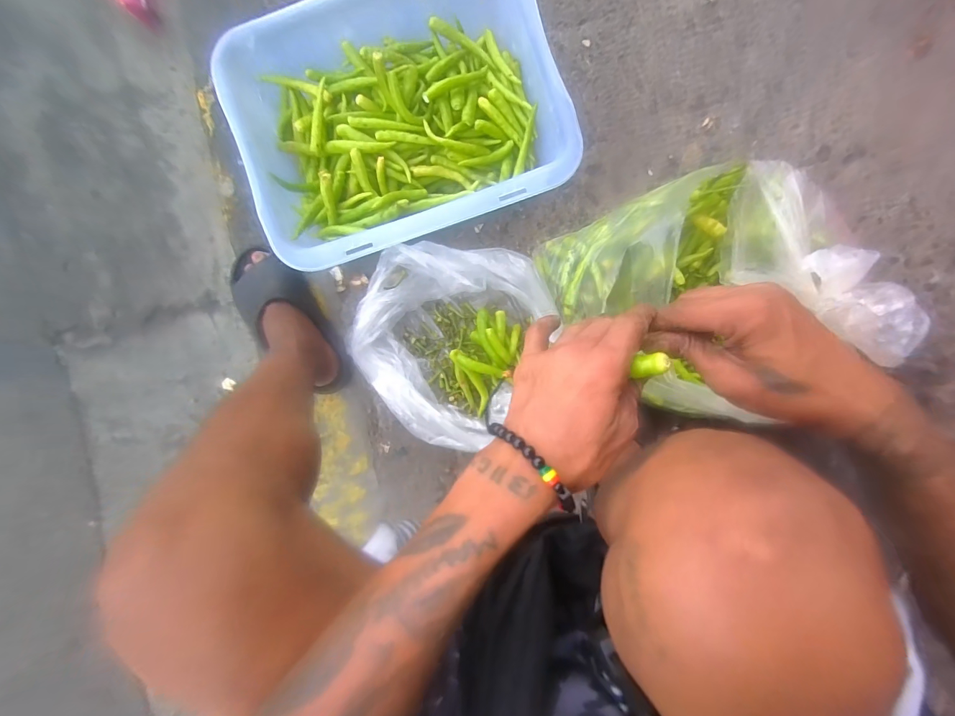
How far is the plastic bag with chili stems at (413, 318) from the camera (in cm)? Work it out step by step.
Endpoints: (511, 250), (414, 436)
Actual size: about 29.9 cm
Size in the image = sqrt((511 - 414)^2 + (436 - 250)^2) = 210 px
Focal length: about 410 px
Distance from the camera = focal length * actual size / size in the image = 410 * 29.9 / 210 = 58.4 cm
